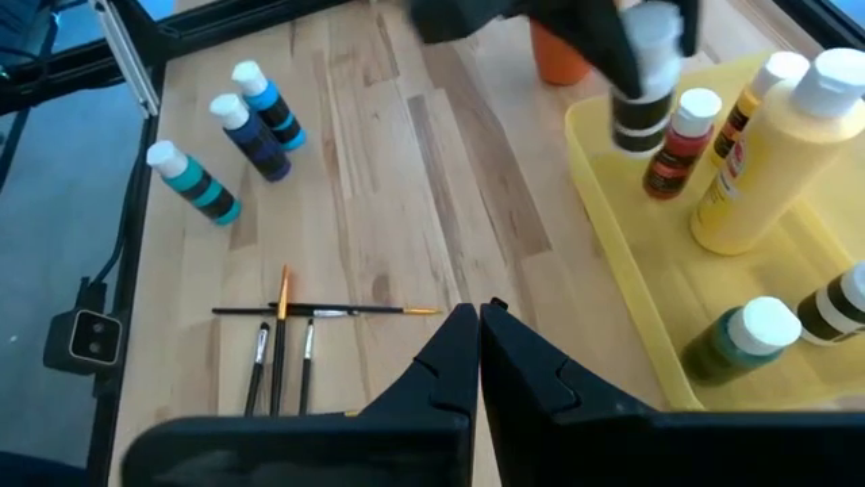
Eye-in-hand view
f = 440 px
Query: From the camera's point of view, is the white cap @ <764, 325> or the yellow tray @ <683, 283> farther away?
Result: the yellow tray
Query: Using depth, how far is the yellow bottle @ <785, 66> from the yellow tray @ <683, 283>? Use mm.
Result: 166 mm
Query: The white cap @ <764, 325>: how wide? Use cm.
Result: 3.1 cm
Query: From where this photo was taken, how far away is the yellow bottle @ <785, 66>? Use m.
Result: 0.298 m
